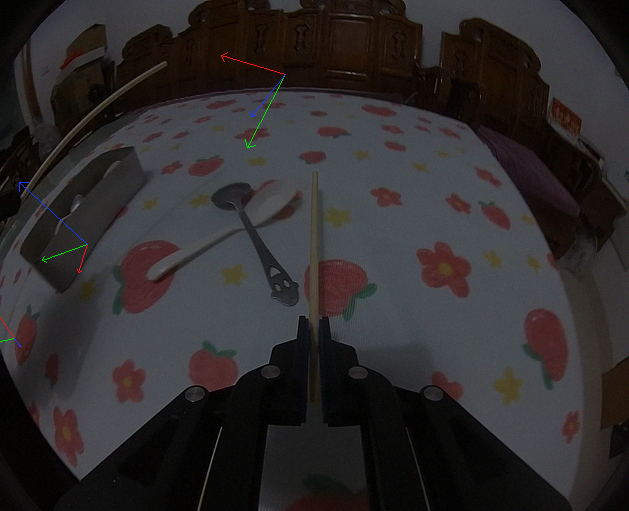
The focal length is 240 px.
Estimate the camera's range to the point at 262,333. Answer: roughly 6.0 inches
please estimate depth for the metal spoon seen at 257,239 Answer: roughly 7.8 inches
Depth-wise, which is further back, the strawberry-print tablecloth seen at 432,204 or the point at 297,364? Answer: the strawberry-print tablecloth seen at 432,204
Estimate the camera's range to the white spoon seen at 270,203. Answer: roughly 8.3 inches
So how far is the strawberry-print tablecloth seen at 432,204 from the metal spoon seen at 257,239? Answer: roughly 7.4 inches
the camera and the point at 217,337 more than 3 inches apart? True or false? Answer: true
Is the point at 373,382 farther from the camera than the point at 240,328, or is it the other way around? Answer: the point at 240,328
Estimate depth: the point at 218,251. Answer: roughly 7.6 inches
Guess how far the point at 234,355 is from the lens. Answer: roughly 5.6 inches
